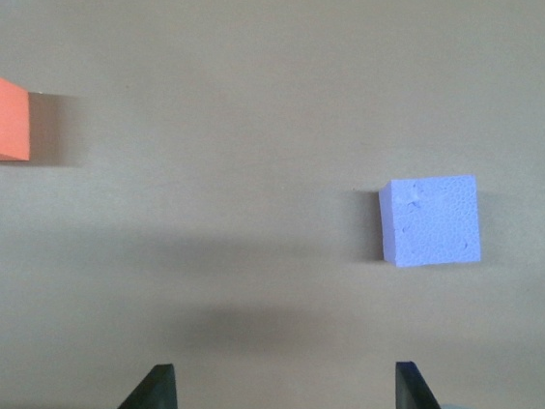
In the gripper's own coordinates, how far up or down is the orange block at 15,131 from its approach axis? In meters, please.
Up 0.128 meters

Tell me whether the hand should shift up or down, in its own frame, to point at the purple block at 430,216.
Up

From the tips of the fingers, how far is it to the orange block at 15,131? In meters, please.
0.328 meters

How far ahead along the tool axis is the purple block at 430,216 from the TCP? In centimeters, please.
10.2 centimeters

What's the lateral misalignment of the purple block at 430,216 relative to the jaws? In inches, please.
Right 3.7 inches

